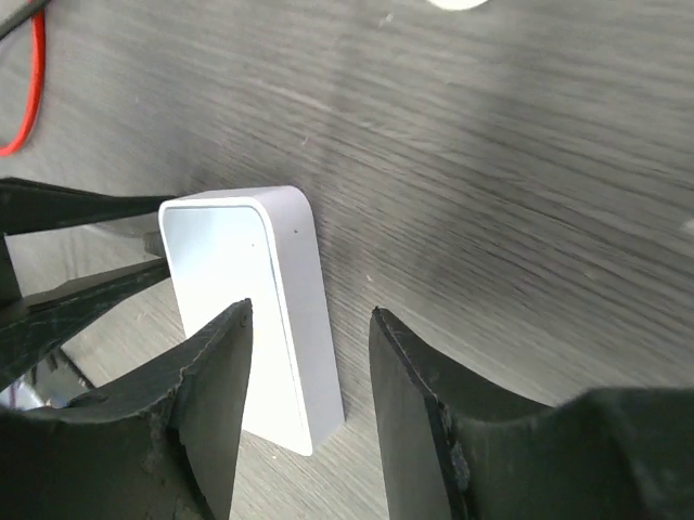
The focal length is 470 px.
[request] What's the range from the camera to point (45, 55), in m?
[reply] 0.258
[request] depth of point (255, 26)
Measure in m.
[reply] 0.162
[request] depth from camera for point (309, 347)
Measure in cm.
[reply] 17.4
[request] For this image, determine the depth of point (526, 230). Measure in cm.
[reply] 12.9
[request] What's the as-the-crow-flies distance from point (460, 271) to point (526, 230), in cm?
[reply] 2.4
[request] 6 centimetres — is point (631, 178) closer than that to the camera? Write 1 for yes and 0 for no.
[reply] 0
